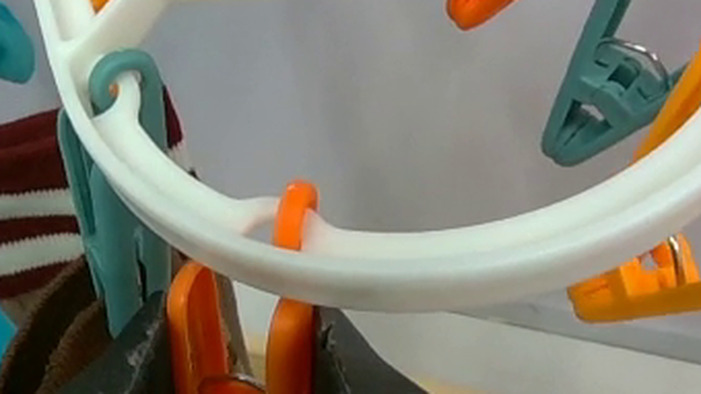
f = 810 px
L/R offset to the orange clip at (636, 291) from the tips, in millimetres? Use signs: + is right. 72
